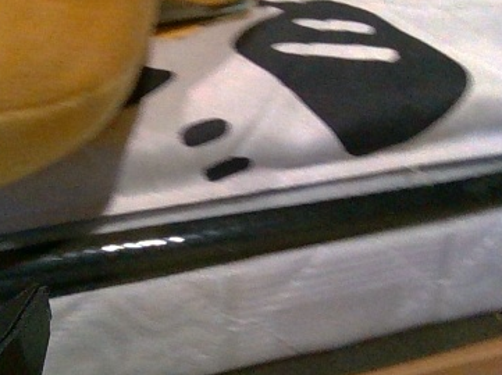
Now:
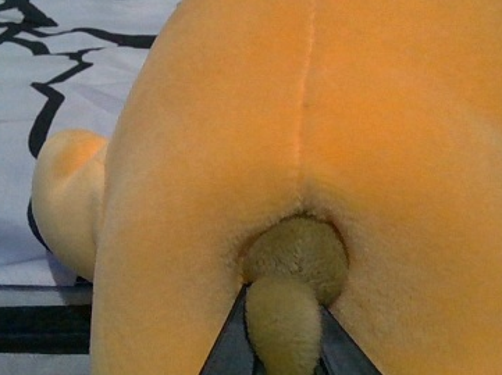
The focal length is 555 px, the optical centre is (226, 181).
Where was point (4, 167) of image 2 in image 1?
out of view
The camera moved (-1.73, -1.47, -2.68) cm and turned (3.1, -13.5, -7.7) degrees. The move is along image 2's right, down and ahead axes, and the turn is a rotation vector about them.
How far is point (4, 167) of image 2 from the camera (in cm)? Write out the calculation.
Same point in image 1: out of view, so can't triangulate
Estimated depth: about 20.2 cm
